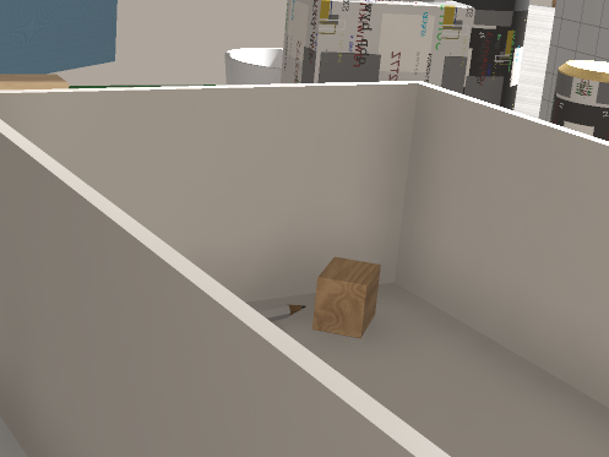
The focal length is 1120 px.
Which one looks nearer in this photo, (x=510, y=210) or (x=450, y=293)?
(x=510, y=210)

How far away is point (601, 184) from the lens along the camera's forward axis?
0.507 m

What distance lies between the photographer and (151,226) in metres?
0.556

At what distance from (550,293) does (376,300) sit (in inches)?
4.39

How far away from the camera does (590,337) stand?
0.521 meters

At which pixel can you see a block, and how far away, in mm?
(346, 297), 562 mm

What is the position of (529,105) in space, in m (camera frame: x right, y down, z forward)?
(0.340, -0.185, 1.692)

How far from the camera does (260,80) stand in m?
0.706

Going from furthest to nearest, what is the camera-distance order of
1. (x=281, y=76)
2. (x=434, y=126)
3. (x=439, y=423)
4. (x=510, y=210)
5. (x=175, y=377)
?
(x=281, y=76) > (x=434, y=126) > (x=510, y=210) > (x=439, y=423) > (x=175, y=377)

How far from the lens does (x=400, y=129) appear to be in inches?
24.35

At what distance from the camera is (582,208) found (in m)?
0.518

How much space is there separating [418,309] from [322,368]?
1.213 ft

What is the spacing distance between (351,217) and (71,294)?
269mm

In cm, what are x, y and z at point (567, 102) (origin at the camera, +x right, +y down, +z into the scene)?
(15.3, -7.3, 65.1)

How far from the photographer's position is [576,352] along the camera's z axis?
1.738ft

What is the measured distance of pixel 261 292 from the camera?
0.603 meters

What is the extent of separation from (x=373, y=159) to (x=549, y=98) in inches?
14.75

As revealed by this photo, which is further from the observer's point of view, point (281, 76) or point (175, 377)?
point (281, 76)
